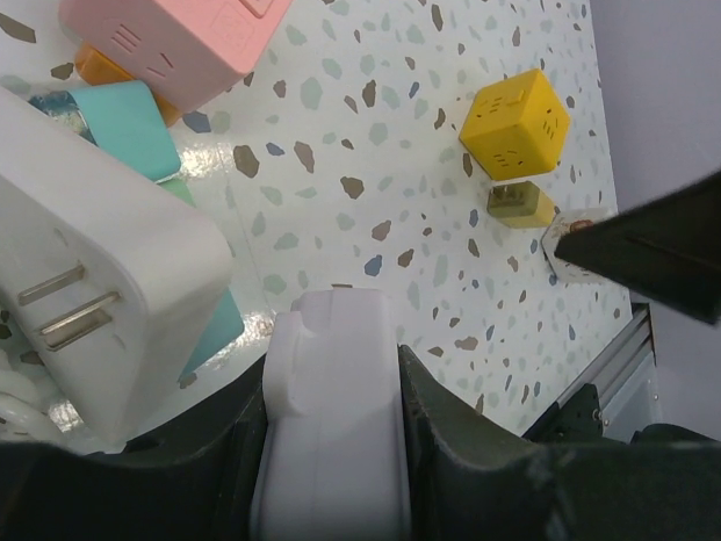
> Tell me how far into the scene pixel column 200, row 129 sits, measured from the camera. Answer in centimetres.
Roughly 24.4 cm
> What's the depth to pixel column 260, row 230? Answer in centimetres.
Roughly 26.7 cm
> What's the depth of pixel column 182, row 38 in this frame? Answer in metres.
Roughly 0.158 m
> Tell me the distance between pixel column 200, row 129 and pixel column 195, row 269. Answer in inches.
Roughly 5.6 in
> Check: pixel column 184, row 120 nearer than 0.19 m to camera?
No
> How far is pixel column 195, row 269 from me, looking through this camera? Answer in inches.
Roughly 5.1 in
